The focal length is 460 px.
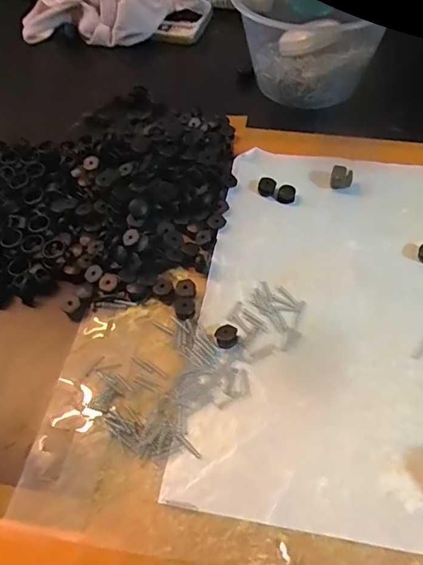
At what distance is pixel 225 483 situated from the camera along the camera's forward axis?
24.9 centimetres

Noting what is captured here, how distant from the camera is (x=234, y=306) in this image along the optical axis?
306 millimetres

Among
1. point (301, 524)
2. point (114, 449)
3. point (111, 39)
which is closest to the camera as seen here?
point (301, 524)

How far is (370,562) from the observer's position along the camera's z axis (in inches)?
8.81

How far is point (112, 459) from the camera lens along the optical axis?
0.849ft

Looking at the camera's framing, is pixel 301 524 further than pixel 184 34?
No

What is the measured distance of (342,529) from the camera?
0.761ft

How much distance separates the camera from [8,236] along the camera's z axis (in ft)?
1.085

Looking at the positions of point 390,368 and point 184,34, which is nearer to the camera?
point 390,368

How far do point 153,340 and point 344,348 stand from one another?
0.390ft

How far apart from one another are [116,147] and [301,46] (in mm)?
200

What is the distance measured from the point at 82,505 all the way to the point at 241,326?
0.434ft

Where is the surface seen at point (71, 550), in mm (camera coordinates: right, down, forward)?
(-69, 131, 235)

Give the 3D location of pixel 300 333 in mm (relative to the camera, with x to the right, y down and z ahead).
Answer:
(56, 32, 293)

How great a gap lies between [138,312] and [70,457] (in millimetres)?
95

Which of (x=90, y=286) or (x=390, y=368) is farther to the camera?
(x=90, y=286)

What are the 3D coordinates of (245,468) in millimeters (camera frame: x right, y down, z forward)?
(18, 99, 252)

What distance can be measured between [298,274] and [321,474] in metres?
0.128

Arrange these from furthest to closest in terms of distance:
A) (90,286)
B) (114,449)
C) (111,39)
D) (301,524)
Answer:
1. (111,39)
2. (90,286)
3. (114,449)
4. (301,524)

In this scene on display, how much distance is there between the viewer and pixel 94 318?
1.027 ft

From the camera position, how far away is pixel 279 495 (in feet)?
0.796

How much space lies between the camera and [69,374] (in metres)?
0.290
